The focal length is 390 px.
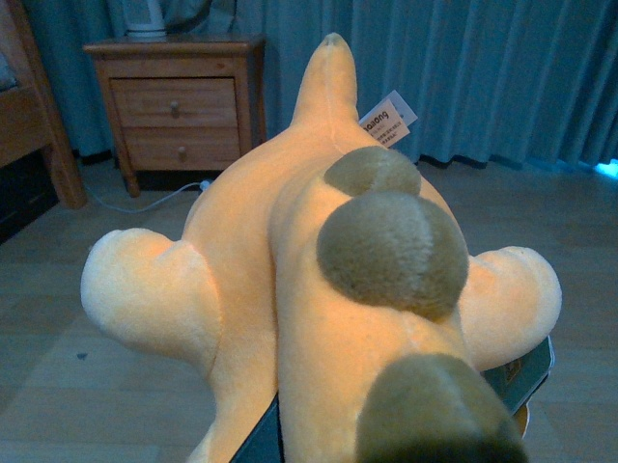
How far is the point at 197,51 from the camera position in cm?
113.4

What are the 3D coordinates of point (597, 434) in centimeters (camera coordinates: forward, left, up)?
(62.3, -47.1, -32.5)

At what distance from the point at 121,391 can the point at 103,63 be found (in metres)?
0.990

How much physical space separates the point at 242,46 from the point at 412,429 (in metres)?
1.245

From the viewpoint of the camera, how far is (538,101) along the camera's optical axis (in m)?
1.317

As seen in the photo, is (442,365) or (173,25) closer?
(442,365)

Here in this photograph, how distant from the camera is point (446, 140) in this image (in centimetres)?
145.6

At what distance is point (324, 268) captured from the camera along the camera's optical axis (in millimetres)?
63

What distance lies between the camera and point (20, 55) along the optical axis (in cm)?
110.3

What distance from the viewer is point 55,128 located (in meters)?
1.225

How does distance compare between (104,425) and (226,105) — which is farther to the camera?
(226,105)

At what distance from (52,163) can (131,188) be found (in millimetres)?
252

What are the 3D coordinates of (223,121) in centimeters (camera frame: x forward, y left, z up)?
(124.5, 27.8, 37.3)

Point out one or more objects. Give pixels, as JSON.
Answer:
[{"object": "plush toy", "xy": [289, 252]}, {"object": "paper tag", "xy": [389, 121]}]

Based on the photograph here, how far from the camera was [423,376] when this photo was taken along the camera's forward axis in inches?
1.73

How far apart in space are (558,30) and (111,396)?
157.6 cm

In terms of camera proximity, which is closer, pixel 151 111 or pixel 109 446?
pixel 109 446

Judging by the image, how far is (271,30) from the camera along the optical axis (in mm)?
1322
